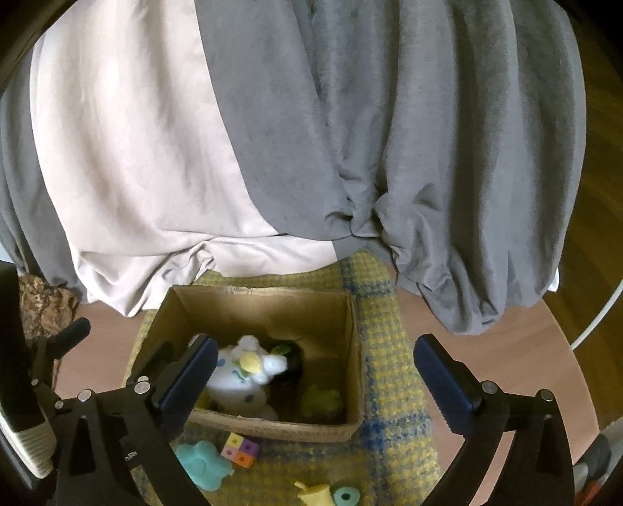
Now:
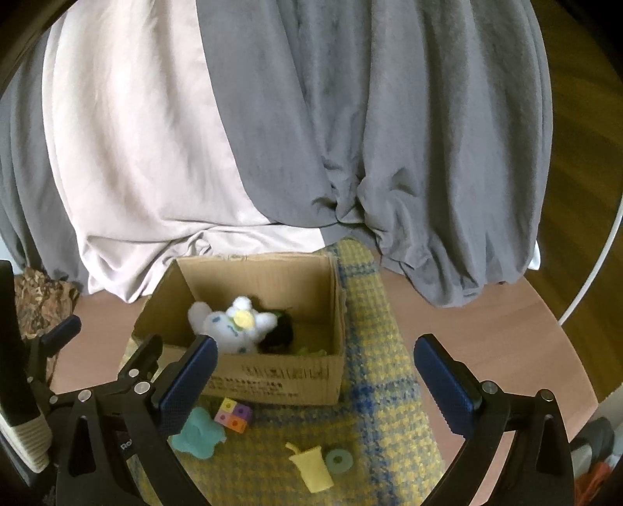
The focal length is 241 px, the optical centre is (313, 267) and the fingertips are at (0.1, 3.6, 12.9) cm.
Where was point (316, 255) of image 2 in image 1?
[331, 293]
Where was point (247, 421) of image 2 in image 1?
[255, 457]
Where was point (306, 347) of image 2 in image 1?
[316, 384]
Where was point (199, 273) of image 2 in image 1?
[200, 304]
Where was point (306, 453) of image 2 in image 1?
[314, 491]
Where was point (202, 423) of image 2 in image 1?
[208, 457]
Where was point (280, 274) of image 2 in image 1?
[290, 309]
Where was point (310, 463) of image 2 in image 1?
[318, 500]
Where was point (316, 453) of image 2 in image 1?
[325, 491]
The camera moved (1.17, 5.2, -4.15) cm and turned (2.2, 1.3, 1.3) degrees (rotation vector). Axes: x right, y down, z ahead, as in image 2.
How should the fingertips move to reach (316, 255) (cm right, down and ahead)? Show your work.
Same point in image 1: (331, 293)
Lens distortion: small
Corrected for the turn = (331, 293) rotated by (-2.2, -1.3, -1.3) degrees = (326, 302)
Shift in y = 302 − 255 = 47 px
Pixels from centre = 302 − 267 = 35 px
Depth = (focal length × move down − pixels from centre × move ahead) / shift = (241 × 5.2 − 35 × (-4.15)) / 47 = (1253.2 − (-145.25)) / 47 = 1398.45 / 47 = 29.8 cm
Right of the camera = (x − centre x) × depth / focal length = (316 − 313) × 29.8 / 241 = 0.4 cm
Down from the camera = (y − centre y) × depth / focal length = (255 − 267) × 29.8 / 241 = -1.5 cm
Offset = (right, down, depth) − fingertips = (0.4, -1.5, 29.8) − (0.1, 3.6, 12.9) = (0.3, -5.1, 16.9) cm
Is that point where the fingertips would close? no
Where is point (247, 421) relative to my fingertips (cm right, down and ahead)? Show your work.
Same point in image 1: (255, 457)
Lens distortion: too large to triangulate
Depth by eye ≈ 26.7 cm
Right of the camera ≈ -8.9 cm
Down from the camera ≈ 20.8 cm
Offset = (right, down, depth) − fingertips = (-8.9, 20.8, 26.7) − (0.1, 3.6, 12.9) = (-9.0, 17.2, 13.8) cm
Is that point where the fingertips would close? no
